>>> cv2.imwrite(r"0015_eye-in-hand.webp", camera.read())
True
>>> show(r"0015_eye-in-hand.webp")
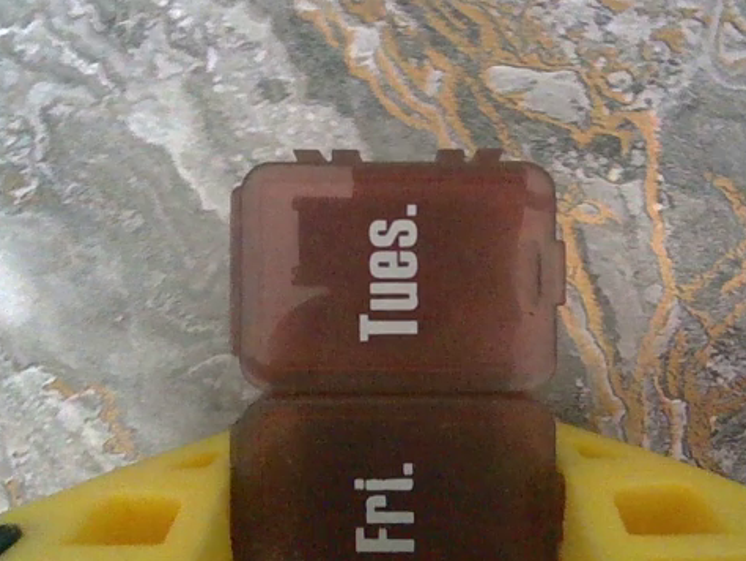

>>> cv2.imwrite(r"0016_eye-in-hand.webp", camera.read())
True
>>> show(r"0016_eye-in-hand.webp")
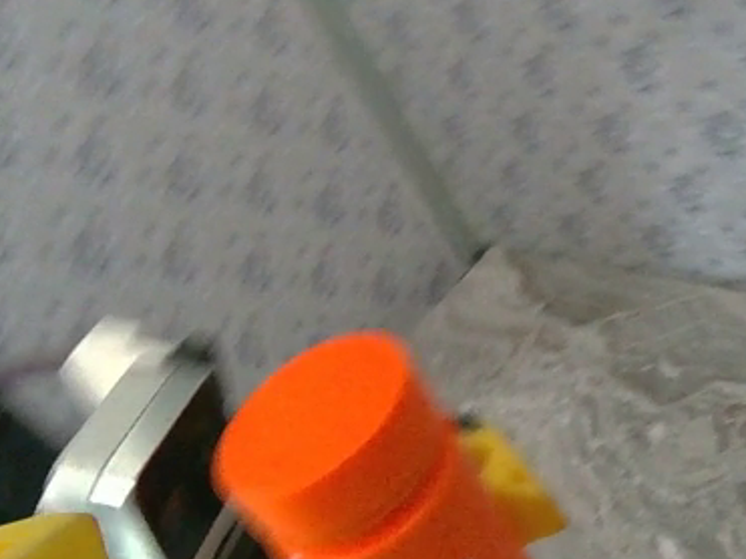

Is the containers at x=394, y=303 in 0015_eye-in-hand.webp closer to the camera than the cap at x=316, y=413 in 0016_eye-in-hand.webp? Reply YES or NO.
YES
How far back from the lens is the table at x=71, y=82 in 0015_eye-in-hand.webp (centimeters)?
10
